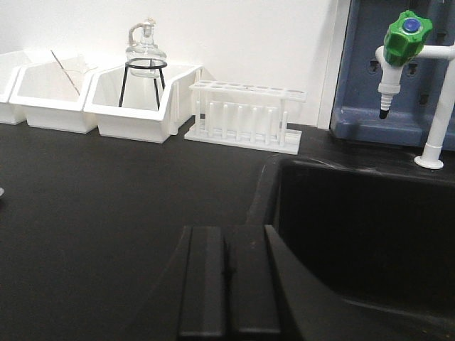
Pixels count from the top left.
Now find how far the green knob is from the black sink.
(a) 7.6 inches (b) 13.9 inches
b
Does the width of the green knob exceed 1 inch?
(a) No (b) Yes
b
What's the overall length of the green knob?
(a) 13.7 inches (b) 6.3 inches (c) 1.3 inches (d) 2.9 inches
d
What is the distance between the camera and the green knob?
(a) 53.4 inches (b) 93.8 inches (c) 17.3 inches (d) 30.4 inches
c
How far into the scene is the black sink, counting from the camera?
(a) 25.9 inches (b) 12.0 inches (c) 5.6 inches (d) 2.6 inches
a
